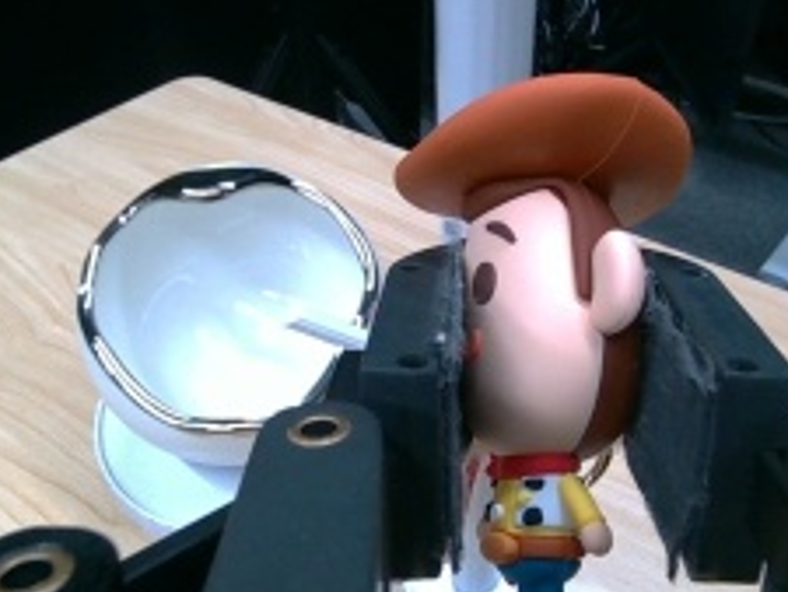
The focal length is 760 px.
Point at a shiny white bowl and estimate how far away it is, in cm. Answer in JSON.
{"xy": [229, 264], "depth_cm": 37.6}
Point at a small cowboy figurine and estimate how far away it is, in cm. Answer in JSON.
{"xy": [551, 162], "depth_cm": 10.5}
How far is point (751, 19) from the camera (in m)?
1.51
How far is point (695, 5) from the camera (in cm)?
171.1
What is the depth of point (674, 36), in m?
1.85
